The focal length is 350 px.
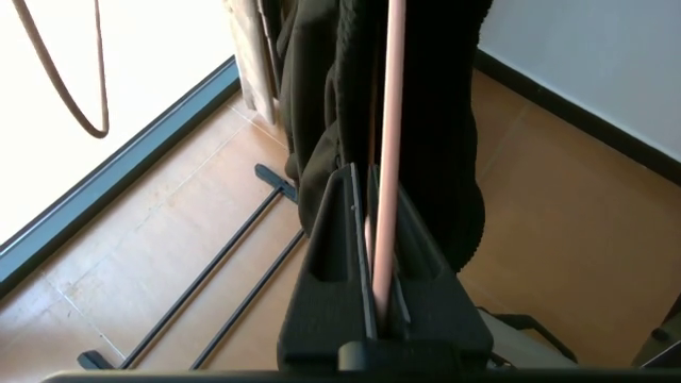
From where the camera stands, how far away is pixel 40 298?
107.8cm

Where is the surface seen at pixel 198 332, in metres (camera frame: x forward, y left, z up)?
(1.045, 0.416, -0.424)

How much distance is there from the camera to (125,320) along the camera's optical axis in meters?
1.054

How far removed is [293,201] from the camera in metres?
1.218

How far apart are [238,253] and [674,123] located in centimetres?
149.6

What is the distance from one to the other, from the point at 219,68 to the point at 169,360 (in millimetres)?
1085

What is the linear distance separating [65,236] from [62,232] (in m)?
0.020

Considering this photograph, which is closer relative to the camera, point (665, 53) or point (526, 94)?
point (665, 53)

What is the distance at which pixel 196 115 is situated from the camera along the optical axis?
133.6 cm

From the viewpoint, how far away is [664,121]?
1.136m

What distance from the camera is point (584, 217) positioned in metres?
1.201

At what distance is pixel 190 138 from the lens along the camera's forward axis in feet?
4.386

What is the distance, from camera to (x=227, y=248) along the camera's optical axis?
3.772 ft

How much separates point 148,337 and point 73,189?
23.31 inches

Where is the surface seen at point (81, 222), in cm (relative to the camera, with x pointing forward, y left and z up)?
(116.5, 86.2, -10.2)

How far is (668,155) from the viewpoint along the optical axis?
1.200 meters

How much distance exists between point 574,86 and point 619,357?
909 mm

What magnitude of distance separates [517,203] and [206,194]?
1.107 m

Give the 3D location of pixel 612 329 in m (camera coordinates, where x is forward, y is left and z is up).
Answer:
(1.052, -0.853, -0.421)
